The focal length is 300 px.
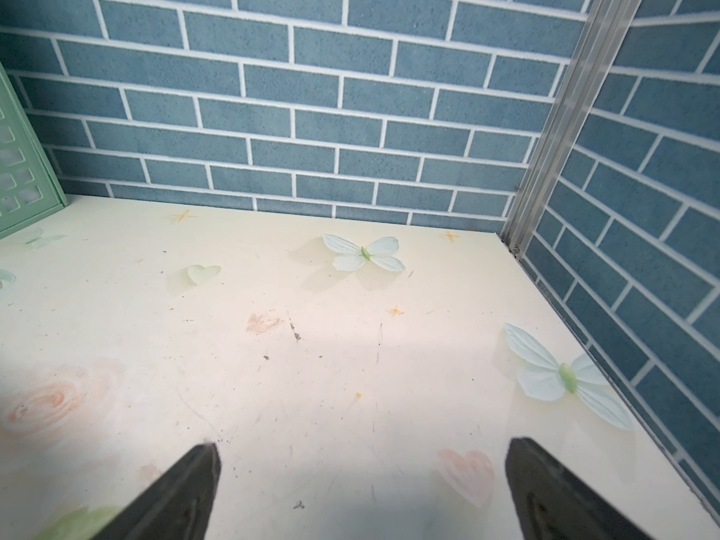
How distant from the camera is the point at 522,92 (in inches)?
16.50

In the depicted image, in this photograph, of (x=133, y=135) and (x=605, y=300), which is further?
(x=133, y=135)

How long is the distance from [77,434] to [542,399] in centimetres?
34.0

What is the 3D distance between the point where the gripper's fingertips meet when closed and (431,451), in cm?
14.2

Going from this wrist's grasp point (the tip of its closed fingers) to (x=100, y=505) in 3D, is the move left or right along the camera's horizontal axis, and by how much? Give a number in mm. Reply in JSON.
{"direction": "left", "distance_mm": 141}

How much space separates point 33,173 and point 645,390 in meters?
0.712

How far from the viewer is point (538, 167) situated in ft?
1.505

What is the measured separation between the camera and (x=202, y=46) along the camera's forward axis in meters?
0.369

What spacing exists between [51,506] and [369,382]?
198 millimetres

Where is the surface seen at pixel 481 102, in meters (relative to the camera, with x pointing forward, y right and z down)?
(0.422, 0.163, -0.211)

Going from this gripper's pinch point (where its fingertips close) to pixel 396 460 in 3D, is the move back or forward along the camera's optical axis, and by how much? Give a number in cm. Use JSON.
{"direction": "forward", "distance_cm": 10.7}

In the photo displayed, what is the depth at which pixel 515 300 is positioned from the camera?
0.359 m

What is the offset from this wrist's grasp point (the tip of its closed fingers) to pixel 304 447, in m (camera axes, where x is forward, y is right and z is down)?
(0.105, -0.035, 0.057)

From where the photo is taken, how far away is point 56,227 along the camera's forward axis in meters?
0.363

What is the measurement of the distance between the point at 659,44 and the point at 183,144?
568mm

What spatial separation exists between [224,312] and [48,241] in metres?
0.245

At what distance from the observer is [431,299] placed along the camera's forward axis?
34.1cm

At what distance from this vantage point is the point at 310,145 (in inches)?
17.16

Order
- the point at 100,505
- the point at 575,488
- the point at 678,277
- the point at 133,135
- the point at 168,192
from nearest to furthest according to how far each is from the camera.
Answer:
1. the point at 575,488
2. the point at 100,505
3. the point at 678,277
4. the point at 133,135
5. the point at 168,192

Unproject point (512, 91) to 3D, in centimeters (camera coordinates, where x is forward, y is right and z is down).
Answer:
(41.8, 20.4, -22.2)

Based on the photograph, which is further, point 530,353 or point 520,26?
point 520,26

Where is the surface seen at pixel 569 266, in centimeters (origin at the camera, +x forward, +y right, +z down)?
(41.7, 28.0, -0.4)

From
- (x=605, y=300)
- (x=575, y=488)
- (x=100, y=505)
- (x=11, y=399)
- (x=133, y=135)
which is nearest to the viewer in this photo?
(x=575, y=488)

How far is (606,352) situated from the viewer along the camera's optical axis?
0.358 meters

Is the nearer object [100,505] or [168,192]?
[100,505]

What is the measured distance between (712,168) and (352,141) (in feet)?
1.201

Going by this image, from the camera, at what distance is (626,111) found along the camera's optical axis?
1.161 ft
